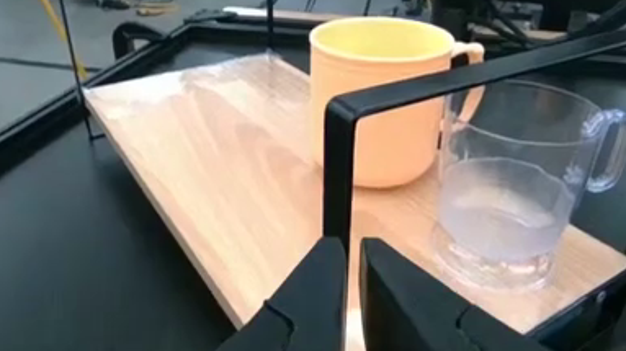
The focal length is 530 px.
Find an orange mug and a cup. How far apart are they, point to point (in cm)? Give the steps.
Orange mug: pixel (399, 151), depth ≈ 32.3 cm
Cup: pixel (522, 146), depth ≈ 23.0 cm
Difference across the image ≈ 3.7 cm
Depth difference = 32.3 - 23.0 = 9.3 cm
Total distance = √(difference across the image² + depth difference²) = √(3.7² + 9.3²) = 10.0 cm
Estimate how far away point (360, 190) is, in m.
0.343
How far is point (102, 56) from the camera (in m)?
3.464
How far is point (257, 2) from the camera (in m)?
4.294
